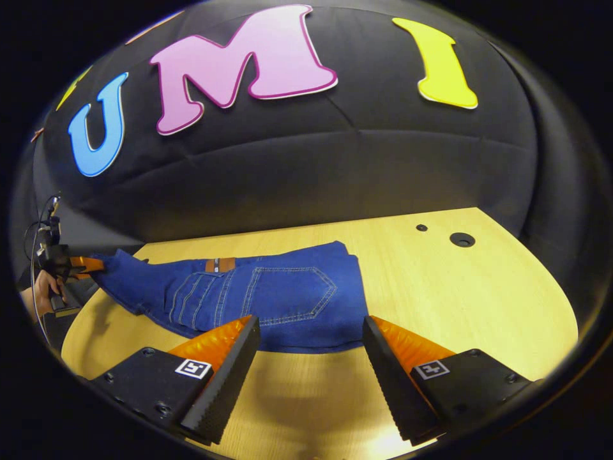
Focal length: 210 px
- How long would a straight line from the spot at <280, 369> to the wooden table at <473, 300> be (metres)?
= 0.276
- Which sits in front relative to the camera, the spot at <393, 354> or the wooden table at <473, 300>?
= spot at <393, 354>
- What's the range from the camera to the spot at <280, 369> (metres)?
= 0.183
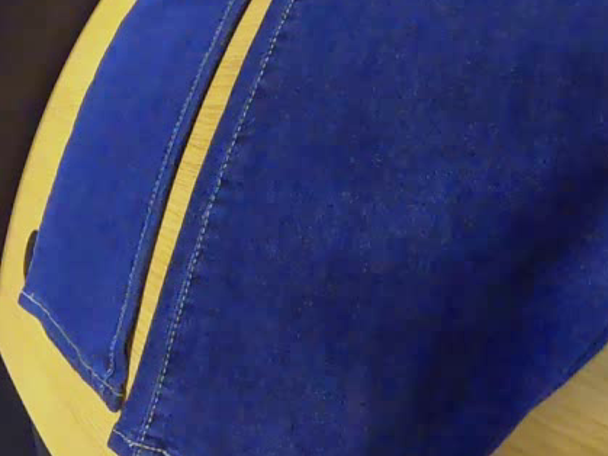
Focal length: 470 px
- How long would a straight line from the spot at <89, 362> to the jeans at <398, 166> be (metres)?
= 0.238
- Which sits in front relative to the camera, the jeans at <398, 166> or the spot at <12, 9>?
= jeans at <398, 166>
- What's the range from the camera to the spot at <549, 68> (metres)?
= 0.108
